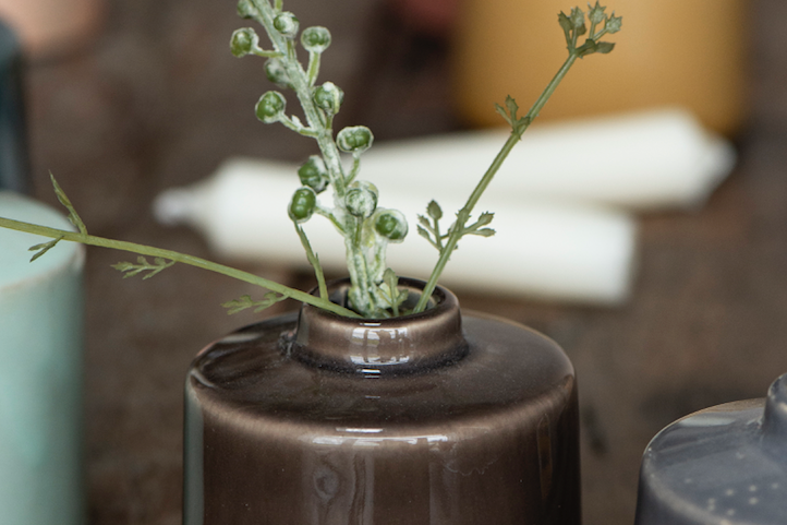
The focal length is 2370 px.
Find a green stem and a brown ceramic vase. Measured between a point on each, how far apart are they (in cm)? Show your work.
Green stem: at (487, 179), depth ≈ 42.1 cm
Brown ceramic vase: at (359, 493), depth ≈ 40.8 cm
Gap across the image ≈ 5.9 cm
Depth gap = 42.1 - 40.8 = 1.3 cm
Straight-line distance = sqrt(gap across the image^2 + depth gap^2) = sqrt(5.9^2 + 1.3^2) = 6.0 cm
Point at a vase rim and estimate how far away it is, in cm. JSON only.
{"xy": [380, 336], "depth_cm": 41.8}
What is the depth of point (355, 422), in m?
0.41
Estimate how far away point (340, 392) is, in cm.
41.4
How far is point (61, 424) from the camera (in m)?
0.49
